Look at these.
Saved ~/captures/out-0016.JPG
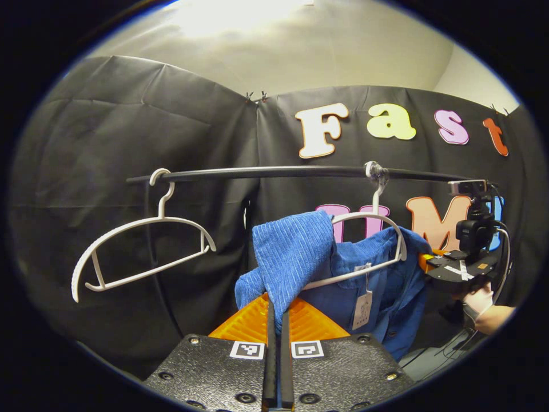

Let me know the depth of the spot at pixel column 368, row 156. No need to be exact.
668 millimetres

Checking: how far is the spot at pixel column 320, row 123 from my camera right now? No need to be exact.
771 millimetres

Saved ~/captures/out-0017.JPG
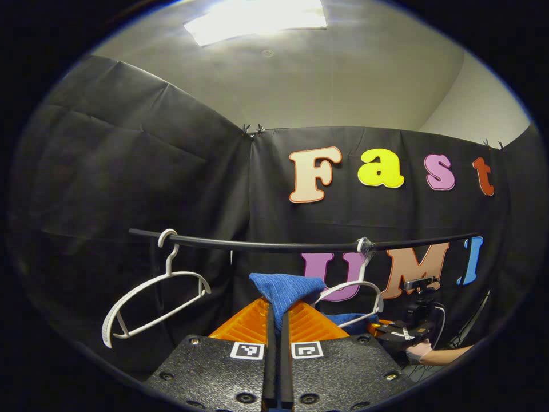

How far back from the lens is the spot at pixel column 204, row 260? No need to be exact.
723 millimetres

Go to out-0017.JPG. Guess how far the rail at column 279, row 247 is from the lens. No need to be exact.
277 millimetres

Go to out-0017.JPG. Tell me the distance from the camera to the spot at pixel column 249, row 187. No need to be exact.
1000 millimetres

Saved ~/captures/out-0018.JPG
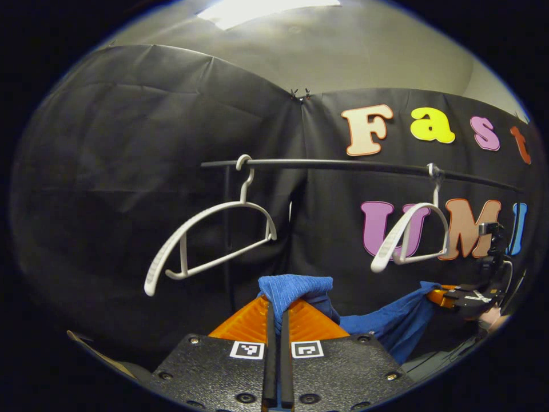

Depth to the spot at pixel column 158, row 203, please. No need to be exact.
427 millimetres

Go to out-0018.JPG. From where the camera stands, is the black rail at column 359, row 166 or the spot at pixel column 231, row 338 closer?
the spot at pixel column 231, row 338

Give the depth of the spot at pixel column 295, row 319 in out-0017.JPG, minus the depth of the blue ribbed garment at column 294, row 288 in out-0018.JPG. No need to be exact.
-29 millimetres

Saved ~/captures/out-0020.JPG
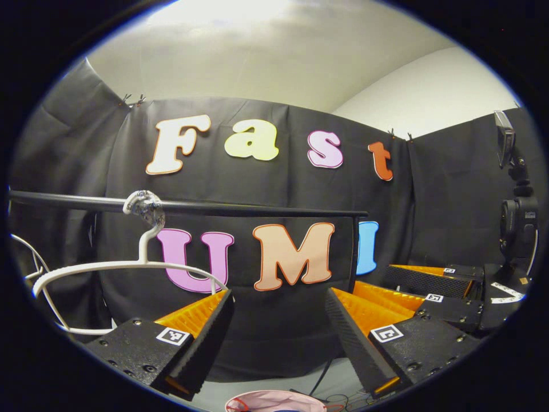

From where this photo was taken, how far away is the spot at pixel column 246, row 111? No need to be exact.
622 millimetres

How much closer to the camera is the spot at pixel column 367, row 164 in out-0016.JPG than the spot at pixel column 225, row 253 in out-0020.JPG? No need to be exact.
301 millimetres

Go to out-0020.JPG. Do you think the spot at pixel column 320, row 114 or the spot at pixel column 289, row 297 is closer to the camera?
the spot at pixel column 289, row 297

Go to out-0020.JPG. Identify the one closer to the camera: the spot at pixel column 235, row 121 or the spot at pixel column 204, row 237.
the spot at pixel column 204, row 237

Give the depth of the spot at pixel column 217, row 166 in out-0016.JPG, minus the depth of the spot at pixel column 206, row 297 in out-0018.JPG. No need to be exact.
180 millimetres

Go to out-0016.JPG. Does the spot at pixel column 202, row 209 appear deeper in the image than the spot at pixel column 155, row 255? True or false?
true

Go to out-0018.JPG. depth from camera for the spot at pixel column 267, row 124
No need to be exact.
764 millimetres

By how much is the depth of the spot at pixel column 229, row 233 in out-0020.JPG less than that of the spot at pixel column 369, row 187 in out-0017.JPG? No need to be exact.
183 millimetres

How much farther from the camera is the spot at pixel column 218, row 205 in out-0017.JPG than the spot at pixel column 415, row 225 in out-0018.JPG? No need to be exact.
222 millimetres

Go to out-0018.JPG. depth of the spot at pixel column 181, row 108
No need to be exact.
446 millimetres

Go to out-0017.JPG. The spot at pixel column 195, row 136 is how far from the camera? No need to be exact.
673 millimetres

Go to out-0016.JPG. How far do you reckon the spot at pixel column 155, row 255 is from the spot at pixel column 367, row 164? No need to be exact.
387 millimetres

